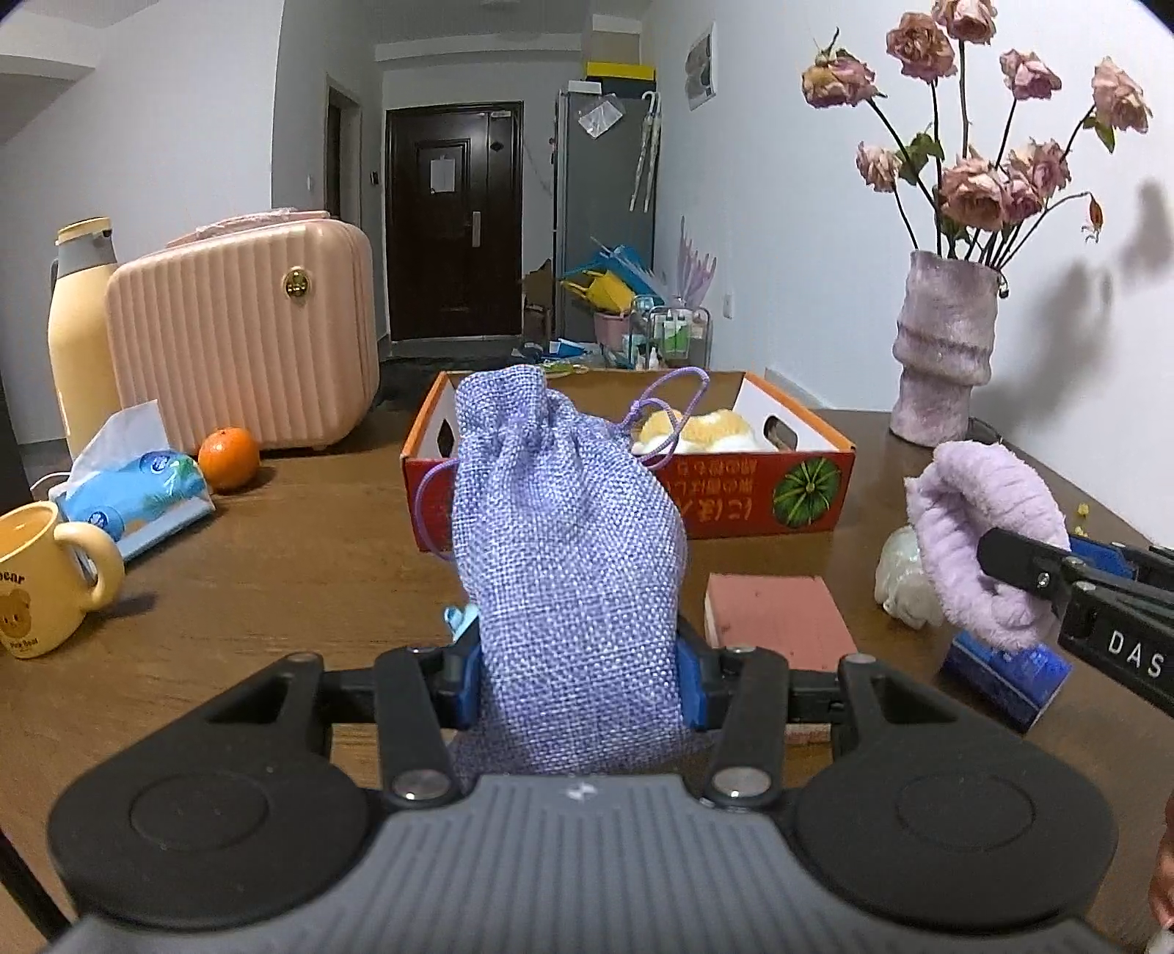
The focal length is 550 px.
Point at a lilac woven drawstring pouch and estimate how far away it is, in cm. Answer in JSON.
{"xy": [566, 529], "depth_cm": 13.7}
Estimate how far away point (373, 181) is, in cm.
369.3
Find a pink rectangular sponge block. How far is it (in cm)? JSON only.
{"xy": [778, 621], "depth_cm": 26.1}
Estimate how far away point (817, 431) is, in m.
0.427
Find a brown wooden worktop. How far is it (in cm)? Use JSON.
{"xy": [294, 558], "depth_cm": 35.3}
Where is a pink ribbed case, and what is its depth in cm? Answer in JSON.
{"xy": [243, 338], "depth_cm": 44.3}
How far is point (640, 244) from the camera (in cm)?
282.1
